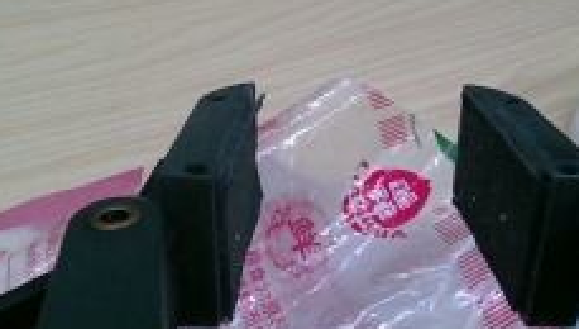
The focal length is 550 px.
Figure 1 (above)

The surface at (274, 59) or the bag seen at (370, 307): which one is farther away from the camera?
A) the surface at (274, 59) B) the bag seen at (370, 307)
A) the surface at (274, 59)
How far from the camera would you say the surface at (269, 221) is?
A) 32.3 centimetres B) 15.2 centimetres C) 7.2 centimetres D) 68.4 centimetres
B) 15.2 centimetres
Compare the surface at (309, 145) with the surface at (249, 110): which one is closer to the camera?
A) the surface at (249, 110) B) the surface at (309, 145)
A) the surface at (249, 110)
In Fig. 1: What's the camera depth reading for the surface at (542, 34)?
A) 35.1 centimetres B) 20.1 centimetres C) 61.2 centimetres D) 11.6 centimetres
A) 35.1 centimetres
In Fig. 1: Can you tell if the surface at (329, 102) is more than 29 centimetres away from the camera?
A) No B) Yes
A) No
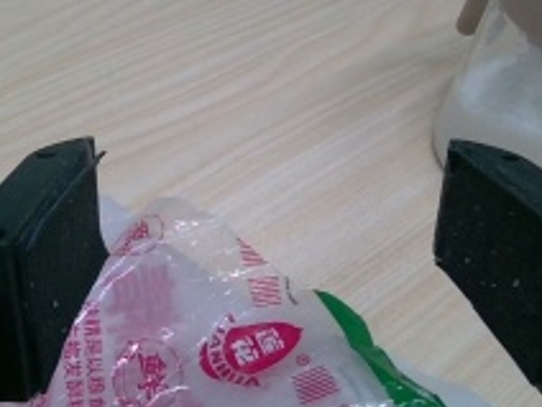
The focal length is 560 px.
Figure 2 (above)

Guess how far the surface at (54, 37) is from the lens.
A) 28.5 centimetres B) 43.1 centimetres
A) 28.5 centimetres
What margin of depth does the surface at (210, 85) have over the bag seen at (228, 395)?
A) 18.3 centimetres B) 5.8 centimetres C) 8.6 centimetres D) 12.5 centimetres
D) 12.5 centimetres
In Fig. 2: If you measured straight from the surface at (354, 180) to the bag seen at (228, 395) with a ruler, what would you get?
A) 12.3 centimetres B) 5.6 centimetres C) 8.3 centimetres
A) 12.3 centimetres
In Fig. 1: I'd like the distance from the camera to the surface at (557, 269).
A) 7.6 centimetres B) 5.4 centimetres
A) 7.6 centimetres
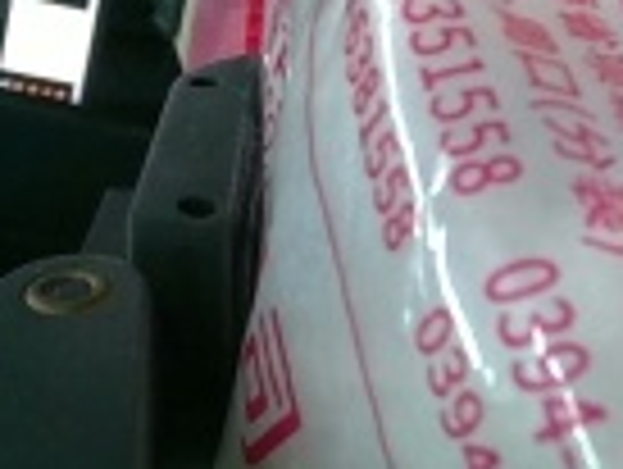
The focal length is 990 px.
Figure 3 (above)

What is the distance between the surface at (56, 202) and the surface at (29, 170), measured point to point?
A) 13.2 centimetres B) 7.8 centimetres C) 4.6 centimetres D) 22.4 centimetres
B) 7.8 centimetres
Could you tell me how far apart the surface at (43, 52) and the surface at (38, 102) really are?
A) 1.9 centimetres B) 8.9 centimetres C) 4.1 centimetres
B) 8.9 centimetres
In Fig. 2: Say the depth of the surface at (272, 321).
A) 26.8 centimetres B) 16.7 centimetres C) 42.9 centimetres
B) 16.7 centimetres
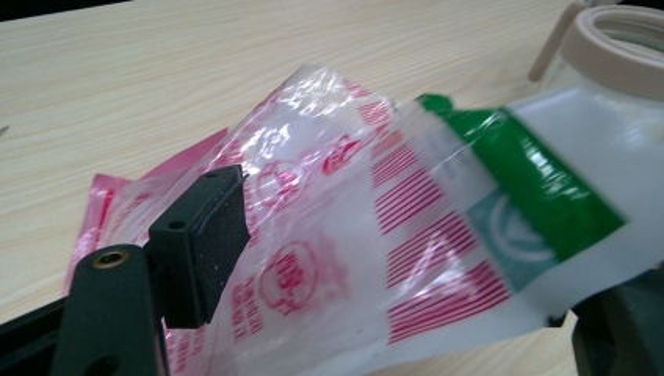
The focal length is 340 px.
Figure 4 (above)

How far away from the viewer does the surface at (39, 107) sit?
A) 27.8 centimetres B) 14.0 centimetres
A) 27.8 centimetres
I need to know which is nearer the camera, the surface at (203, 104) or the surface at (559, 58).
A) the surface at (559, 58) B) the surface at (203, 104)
A) the surface at (559, 58)
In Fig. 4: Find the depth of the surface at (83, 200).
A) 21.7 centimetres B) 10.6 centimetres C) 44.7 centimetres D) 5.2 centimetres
A) 21.7 centimetres
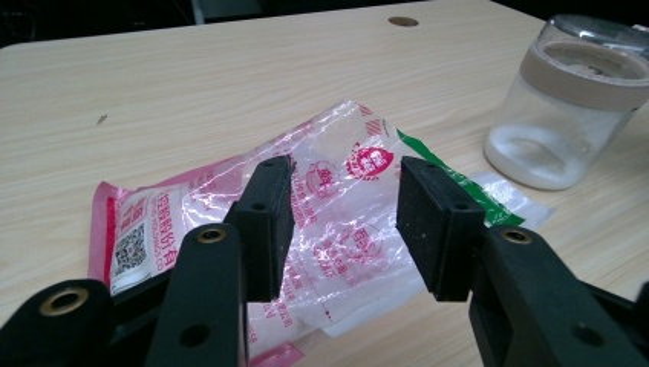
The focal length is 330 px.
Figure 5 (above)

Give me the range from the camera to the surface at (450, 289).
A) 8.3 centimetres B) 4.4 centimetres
A) 8.3 centimetres
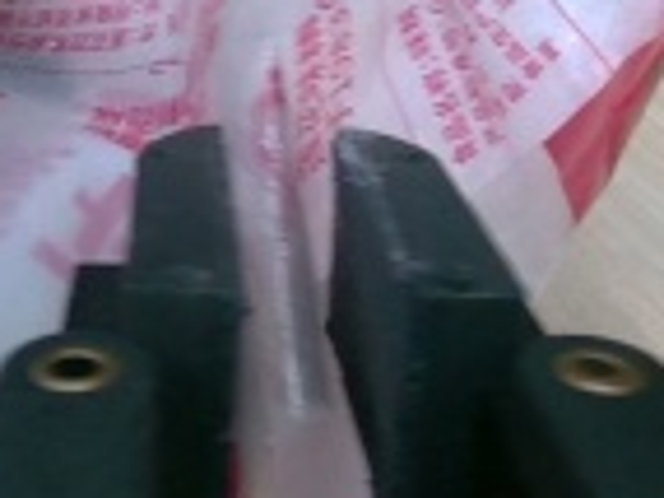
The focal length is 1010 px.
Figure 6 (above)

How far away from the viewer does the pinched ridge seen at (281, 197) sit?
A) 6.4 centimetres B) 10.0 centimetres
B) 10.0 centimetres
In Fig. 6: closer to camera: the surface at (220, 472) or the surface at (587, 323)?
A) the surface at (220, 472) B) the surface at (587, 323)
A) the surface at (220, 472)
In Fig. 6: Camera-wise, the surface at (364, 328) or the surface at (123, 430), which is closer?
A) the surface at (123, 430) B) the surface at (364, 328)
A) the surface at (123, 430)
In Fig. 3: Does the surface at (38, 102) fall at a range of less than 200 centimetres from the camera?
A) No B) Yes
B) Yes
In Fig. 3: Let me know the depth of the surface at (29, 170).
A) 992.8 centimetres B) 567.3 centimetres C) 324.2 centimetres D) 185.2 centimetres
D) 185.2 centimetres
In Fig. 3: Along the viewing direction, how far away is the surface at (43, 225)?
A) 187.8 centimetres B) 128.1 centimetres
A) 187.8 centimetres
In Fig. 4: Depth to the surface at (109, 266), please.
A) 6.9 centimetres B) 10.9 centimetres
A) 6.9 centimetres
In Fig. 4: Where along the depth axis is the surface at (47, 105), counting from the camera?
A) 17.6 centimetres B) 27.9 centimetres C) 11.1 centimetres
B) 27.9 centimetres
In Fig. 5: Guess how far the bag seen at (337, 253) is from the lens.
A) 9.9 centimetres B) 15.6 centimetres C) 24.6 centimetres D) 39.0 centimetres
B) 15.6 centimetres
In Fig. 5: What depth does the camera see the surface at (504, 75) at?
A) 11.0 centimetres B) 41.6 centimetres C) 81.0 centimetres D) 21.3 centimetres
B) 41.6 centimetres
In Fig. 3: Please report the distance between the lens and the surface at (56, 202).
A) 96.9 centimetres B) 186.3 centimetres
B) 186.3 centimetres
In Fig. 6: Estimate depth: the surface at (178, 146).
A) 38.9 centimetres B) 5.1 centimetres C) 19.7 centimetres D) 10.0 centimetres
D) 10.0 centimetres
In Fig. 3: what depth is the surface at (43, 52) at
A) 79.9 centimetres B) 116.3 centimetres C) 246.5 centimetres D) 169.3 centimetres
D) 169.3 centimetres
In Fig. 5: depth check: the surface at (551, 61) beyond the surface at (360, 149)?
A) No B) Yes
B) Yes
